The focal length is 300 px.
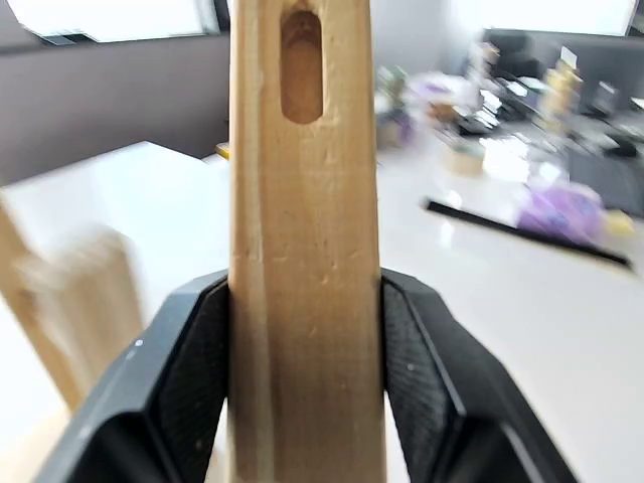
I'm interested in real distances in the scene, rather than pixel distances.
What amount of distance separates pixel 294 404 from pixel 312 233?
4.4 centimetres

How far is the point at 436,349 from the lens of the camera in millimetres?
58

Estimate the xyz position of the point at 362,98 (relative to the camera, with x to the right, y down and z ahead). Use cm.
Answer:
(1.2, -4.3, 8.2)

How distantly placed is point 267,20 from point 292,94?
19 mm

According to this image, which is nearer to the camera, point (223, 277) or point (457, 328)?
point (457, 328)

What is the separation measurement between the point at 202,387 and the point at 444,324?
0.053 meters

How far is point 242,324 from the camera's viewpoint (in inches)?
3.10

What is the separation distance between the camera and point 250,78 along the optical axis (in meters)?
0.081

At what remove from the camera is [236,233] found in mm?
81

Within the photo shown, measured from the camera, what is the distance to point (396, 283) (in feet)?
0.252

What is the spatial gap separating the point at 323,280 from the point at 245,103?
0.168 ft

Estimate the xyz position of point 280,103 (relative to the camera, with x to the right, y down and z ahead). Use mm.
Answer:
(-9, -41, 81)

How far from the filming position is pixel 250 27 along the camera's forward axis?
81mm

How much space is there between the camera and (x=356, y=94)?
0.081 meters

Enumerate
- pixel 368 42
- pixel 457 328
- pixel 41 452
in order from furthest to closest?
pixel 41 452
pixel 368 42
pixel 457 328

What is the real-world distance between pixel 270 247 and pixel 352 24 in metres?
0.064

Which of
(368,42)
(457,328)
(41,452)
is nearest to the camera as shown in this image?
(457,328)

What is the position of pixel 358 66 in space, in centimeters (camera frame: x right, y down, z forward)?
(1.1, -5.1, 8.1)

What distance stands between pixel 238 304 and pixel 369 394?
0.134ft

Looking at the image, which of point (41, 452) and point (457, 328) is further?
point (41, 452)

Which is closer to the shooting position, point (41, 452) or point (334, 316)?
point (334, 316)

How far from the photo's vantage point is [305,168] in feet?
0.267

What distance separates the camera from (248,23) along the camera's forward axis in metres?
0.081
